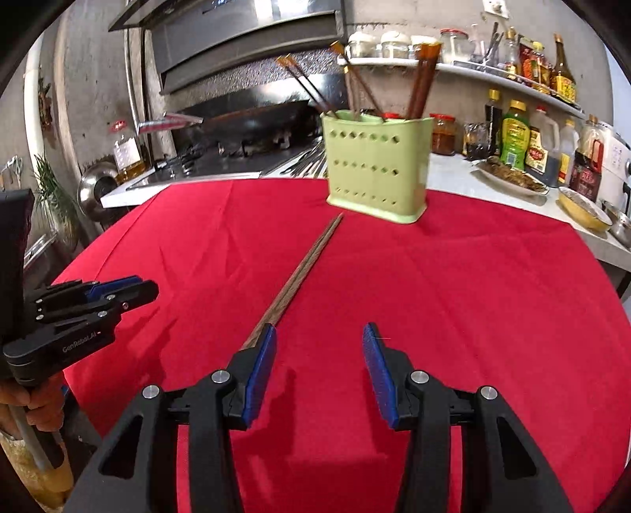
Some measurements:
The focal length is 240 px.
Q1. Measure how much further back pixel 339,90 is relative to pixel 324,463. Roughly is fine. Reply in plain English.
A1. Something like 542 mm.

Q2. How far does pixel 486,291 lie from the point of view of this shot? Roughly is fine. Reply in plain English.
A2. Roughly 195 mm from the viewpoint.

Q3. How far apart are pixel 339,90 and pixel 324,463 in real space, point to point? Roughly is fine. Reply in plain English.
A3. Roughly 900 mm.

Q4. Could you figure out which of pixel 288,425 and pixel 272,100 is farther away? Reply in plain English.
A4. Pixel 272,100 sits farther back.

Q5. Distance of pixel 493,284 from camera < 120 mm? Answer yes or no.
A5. No.

